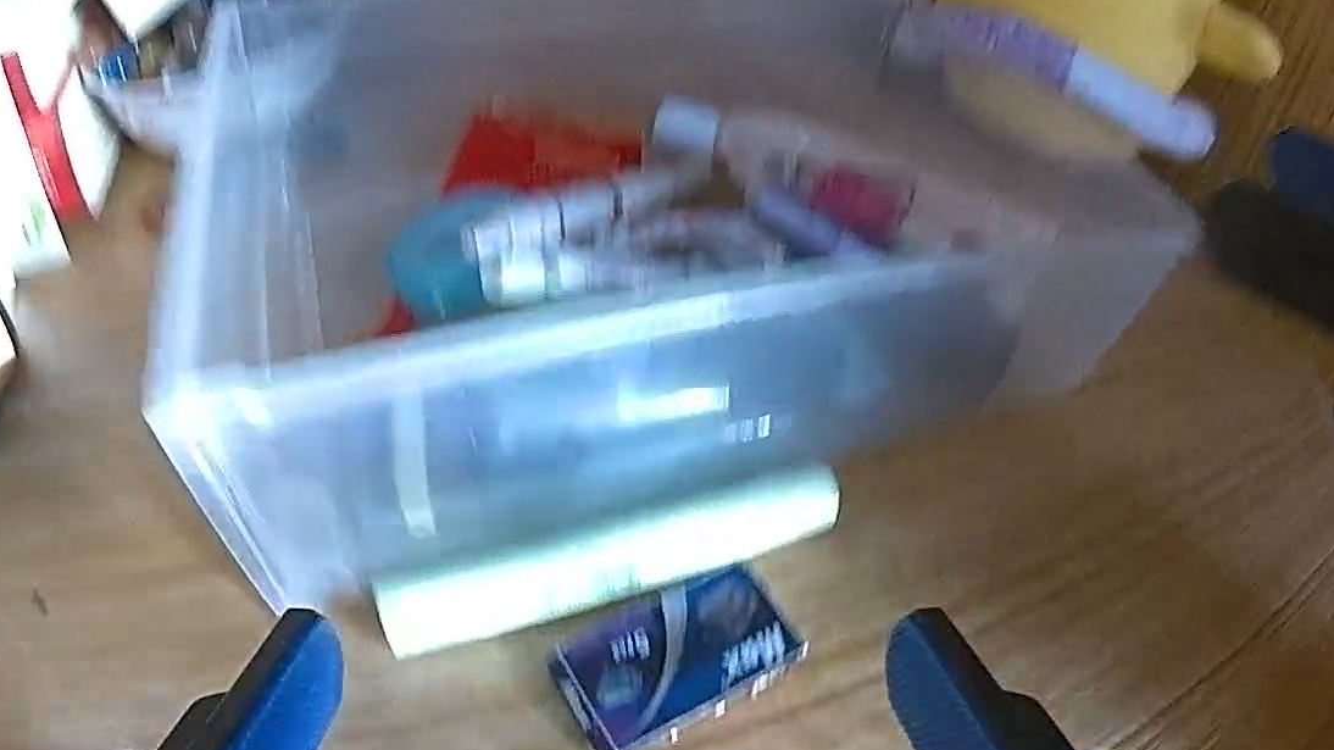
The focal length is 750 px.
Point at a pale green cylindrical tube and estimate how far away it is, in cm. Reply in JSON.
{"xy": [611, 564], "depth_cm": 15.5}
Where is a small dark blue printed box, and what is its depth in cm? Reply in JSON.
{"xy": [678, 665], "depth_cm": 14.9}
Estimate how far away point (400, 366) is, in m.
0.101
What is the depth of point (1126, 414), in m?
0.221
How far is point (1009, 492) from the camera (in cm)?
19.4
